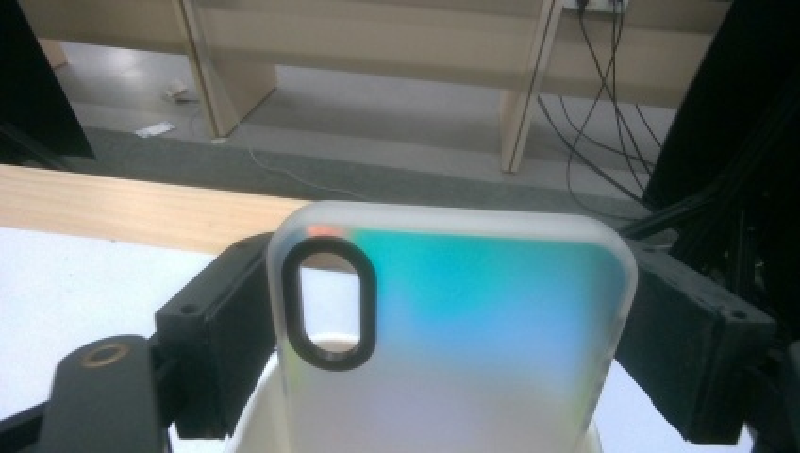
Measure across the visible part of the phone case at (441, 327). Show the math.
Physical span ≈ 6.7 cm
Opposite edges: (276, 327), (621, 327)
Apparent span = 621 − 276 = 345 px
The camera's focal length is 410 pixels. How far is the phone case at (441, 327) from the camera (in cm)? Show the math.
Depth = focal length × physical span / apparent span = 410 × 6.7 / 345 = 8.0 cm
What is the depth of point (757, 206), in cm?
93.8
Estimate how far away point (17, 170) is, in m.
0.388
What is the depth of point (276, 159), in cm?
158.7
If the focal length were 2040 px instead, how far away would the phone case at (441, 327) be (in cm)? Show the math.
Depth = focal length × physical span / apparent span = 2040 × 6.7 / 345 = 39.6 cm
